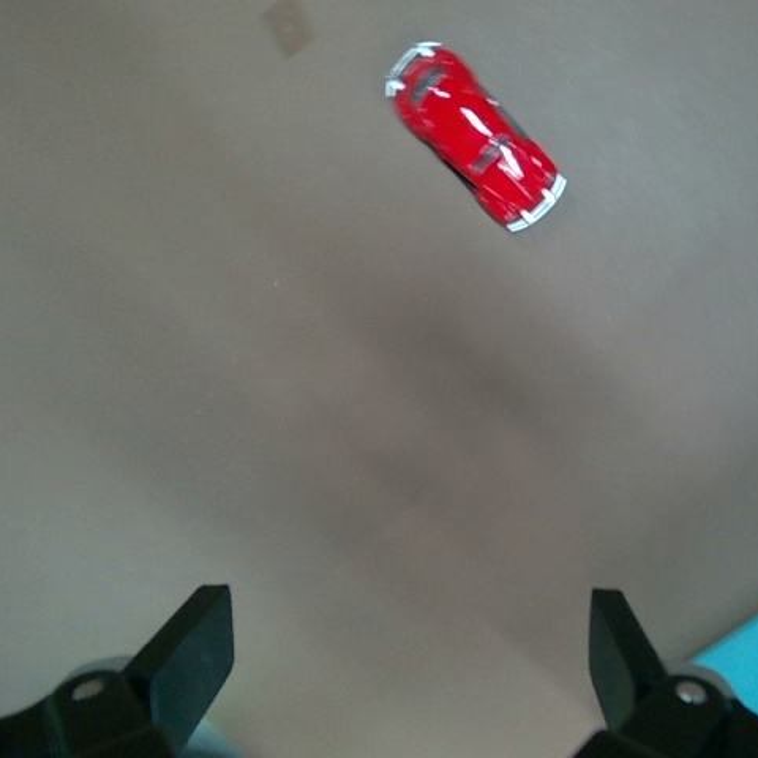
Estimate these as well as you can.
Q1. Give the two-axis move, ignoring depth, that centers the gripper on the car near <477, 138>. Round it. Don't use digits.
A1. Right: two centimetres and up: seventeen centimetres.

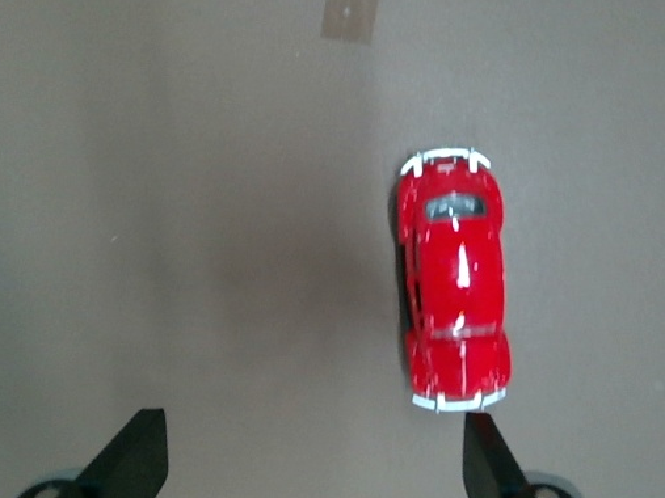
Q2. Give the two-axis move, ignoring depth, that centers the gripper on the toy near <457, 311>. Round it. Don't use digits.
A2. Right: five centimetres and up: three centimetres.

